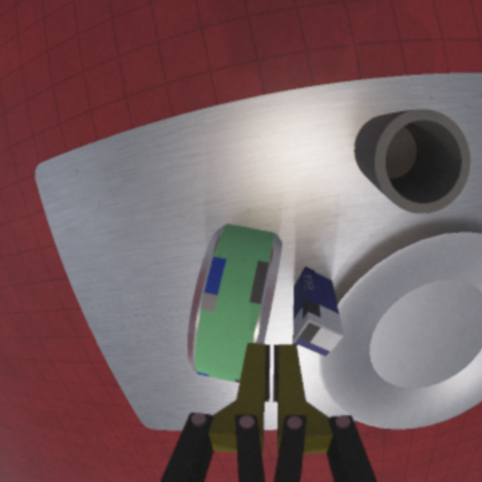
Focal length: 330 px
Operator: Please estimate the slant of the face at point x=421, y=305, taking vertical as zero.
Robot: 90 degrees
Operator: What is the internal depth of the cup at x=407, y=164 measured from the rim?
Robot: 5.7 centimeters
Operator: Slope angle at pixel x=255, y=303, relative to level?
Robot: 34 degrees
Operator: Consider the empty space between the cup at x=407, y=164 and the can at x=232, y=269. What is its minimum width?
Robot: 5.5 centimeters
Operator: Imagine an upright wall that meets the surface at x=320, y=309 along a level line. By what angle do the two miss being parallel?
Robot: 0 degrees
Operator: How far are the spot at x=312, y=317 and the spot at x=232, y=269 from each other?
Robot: 4.8 centimeters
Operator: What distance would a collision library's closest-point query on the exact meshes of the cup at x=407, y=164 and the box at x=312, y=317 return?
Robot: 6.7 centimeters
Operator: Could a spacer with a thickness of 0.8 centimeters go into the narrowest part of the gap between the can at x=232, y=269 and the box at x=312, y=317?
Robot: yes
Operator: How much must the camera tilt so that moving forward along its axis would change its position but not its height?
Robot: 68 degrees
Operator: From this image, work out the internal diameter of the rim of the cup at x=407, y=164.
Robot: 3.7 centimeters
